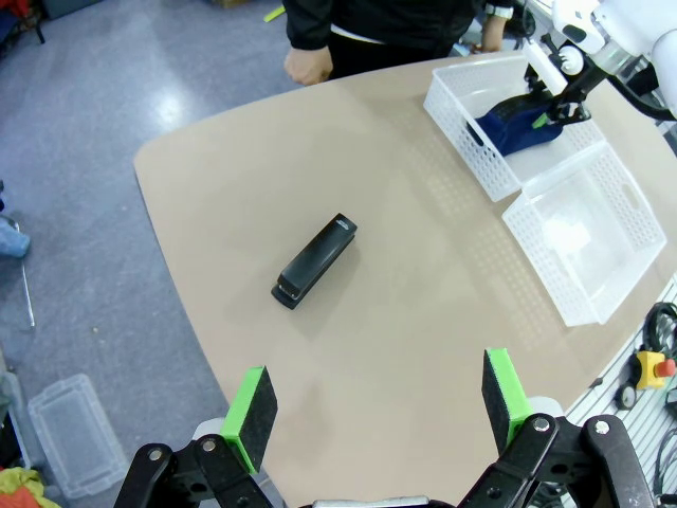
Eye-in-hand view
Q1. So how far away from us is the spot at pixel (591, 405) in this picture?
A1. roughly 59.6 cm

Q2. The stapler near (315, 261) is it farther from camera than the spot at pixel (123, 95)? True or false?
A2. false

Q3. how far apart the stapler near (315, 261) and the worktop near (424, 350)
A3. roughly 17.0 cm

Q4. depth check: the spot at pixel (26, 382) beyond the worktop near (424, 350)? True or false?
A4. true

